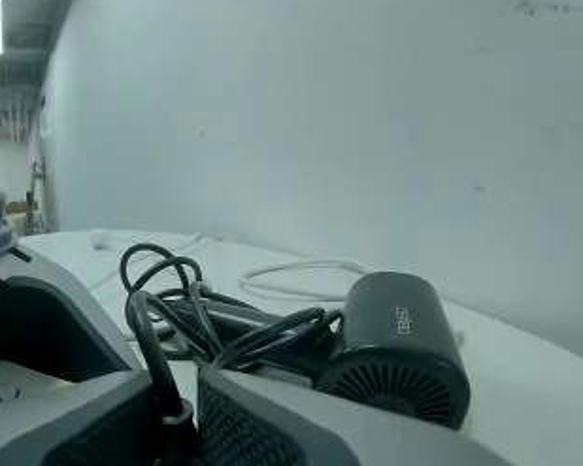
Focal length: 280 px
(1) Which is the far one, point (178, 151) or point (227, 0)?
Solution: point (178, 151)
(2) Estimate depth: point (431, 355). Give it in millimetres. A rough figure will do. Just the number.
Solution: 115
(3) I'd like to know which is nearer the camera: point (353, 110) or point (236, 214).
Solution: point (353, 110)
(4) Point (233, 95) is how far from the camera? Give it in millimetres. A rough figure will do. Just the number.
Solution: 516
